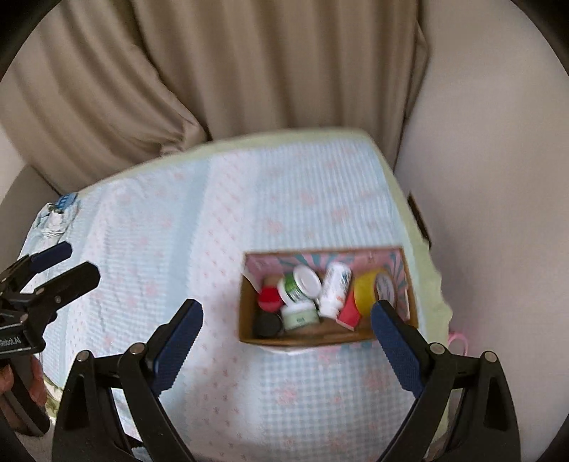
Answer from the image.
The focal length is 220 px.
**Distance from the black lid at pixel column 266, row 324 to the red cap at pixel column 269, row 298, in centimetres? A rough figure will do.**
5 cm

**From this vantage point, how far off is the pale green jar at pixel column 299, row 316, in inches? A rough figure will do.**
15 in

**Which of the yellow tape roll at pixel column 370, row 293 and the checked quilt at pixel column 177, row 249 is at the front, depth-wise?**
The yellow tape roll

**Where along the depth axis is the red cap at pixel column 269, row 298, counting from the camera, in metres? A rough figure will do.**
0.42 m

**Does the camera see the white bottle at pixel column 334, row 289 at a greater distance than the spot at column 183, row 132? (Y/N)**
N

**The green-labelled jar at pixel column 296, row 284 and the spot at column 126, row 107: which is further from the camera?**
The spot at column 126, row 107

